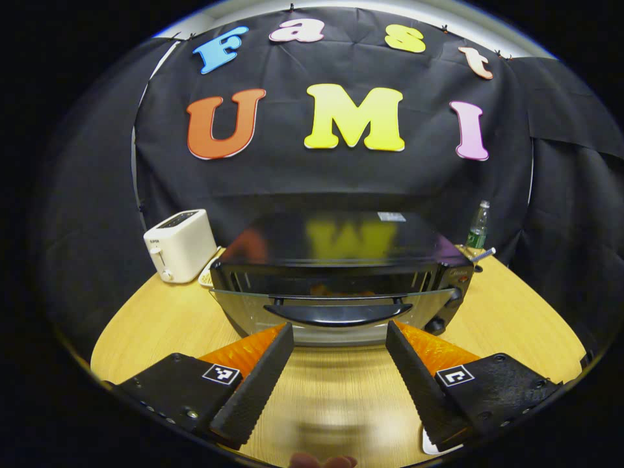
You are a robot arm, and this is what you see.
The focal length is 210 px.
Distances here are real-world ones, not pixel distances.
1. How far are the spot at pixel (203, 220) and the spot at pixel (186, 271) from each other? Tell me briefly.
Somewhere around 173 millimetres.
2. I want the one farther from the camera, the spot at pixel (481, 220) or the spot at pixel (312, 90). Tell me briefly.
The spot at pixel (312, 90) is deeper.
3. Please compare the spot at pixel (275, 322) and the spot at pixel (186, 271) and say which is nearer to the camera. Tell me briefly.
The spot at pixel (275, 322), it seems.
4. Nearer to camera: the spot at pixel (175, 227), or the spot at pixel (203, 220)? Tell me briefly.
The spot at pixel (175, 227), I think.
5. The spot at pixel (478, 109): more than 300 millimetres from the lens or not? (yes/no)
Yes.
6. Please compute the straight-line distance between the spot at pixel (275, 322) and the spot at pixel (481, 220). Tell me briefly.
They're about 564 millimetres apart.
